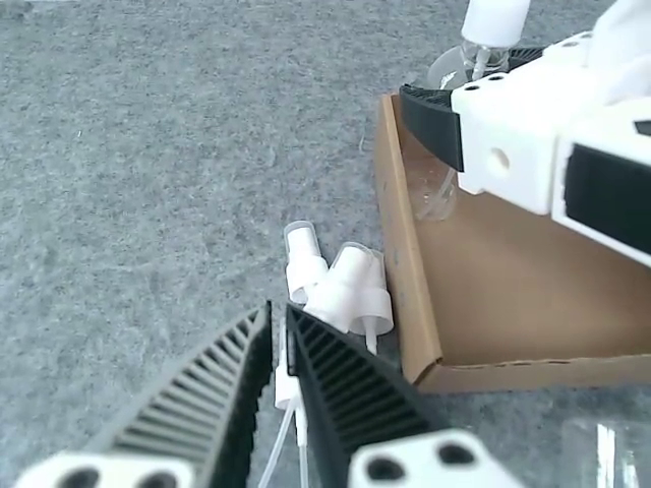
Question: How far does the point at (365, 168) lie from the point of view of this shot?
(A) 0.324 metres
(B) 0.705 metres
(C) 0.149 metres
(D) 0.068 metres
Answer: A

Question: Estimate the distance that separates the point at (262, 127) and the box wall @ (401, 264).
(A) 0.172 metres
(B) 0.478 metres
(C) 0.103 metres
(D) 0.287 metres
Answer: A

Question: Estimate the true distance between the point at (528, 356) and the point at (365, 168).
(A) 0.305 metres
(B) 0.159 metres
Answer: B

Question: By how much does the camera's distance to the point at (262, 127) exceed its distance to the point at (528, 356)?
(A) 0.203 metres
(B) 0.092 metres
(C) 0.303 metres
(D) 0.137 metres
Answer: B

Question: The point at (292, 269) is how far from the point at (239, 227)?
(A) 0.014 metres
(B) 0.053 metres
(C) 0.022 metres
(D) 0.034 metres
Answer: B

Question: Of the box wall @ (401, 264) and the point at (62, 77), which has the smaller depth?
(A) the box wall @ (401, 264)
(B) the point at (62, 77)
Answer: A

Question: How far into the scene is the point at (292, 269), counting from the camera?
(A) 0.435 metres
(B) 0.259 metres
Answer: B

